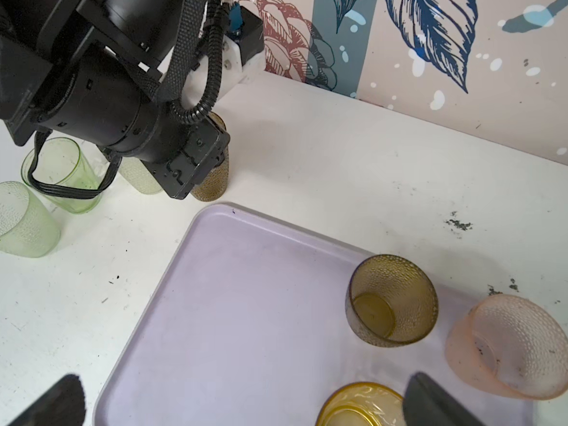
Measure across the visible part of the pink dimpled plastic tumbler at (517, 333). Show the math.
True size ~ 7.8 cm
Edges: (498, 395), (528, 299)
Size in pixels = sqrt((528 - 498)**2 + (395 - 299)**2) = 101 px
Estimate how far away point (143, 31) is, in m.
0.176
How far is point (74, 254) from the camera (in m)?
0.423
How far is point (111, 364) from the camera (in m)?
0.355
